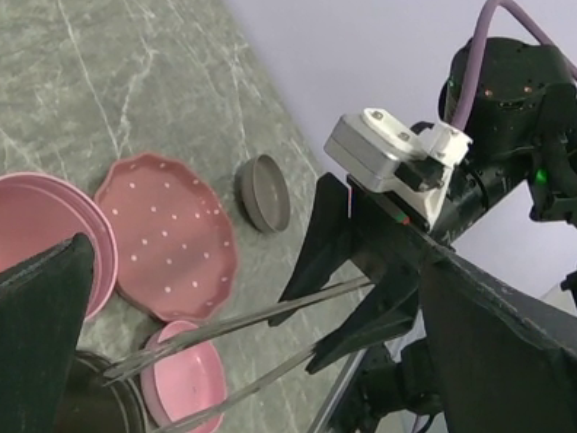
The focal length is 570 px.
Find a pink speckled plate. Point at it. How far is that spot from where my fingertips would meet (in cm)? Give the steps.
Where the fingertips would meet: pixel (253, 254), depth ≈ 14.9 cm
Pink speckled plate: pixel (172, 229), depth ≈ 64.4 cm
Ahead = object depth - fingertip depth = 64.4 - 14.9 = 49.5 cm
Right of the fingertips ≈ -11.1 cm
Down from the fingertips ≈ 3.1 cm
Total distance = √(ahead² + right² + down²) = √(49.5² + (-11.1)² + 3.1²) = 50.8 cm
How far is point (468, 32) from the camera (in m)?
0.87
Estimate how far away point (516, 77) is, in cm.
33.7
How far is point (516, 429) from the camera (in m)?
0.09
